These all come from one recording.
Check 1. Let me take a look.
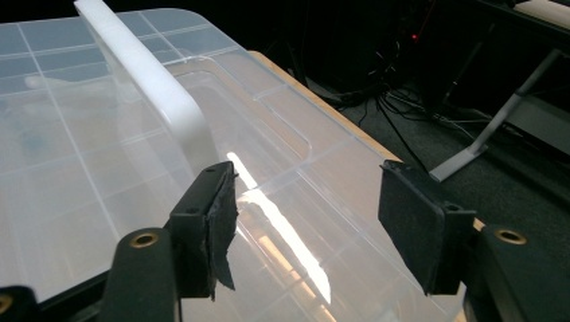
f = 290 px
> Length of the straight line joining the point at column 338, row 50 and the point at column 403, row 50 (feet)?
Somewhere around 1.5 feet.
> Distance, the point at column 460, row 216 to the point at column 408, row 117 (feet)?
Around 5.7 feet.
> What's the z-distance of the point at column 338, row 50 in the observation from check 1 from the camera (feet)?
Looks like 5.2 feet.
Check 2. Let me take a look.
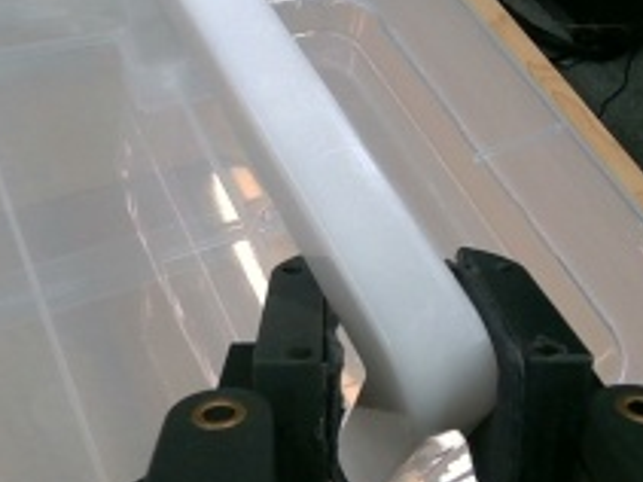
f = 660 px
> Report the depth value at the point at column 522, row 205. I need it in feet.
About 1.3 feet from the camera.
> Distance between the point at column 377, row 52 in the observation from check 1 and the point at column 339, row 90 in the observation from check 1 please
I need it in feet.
Estimated: 1.0 feet.
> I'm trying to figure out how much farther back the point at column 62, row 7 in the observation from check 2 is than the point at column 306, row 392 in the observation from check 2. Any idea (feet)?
About 1.1 feet.
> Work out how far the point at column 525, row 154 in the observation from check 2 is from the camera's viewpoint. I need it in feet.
Approximately 1.4 feet.
